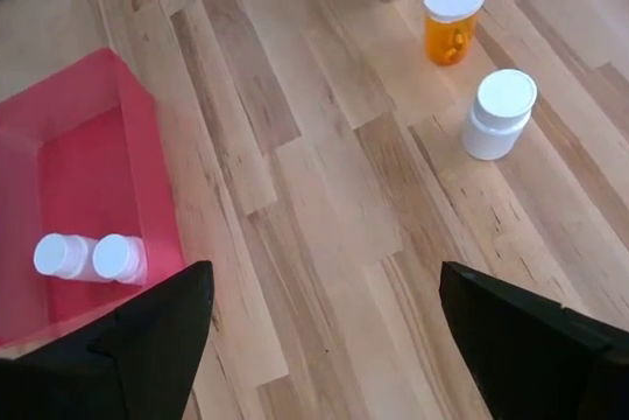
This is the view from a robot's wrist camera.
**which way to nudge the arm for the white bottle at [497, 118], left or right**
Right

**State the distance between the gripper fingertips and the orange bottle at [454, 42]. [cm] Roughly is fine.**
28 cm

**Tell me the distance from the viewpoint to the white bottle at [497, 118]. [cm] Roughly is fine.**
25 cm

**Sideways and up-down adjustment to point the claw at the white cap at [508, 91] (cm)? Roughly is fine.**
Right by 13 cm; up by 4 cm

**Distance from the jaw tips to the white cap at [508, 91] along the approach axis (cm)? Roughly is fine.**
16 cm

**Check the wrist cam and decide if the hand goes up or down to aim at the white bottle at [497, 118].**
Up

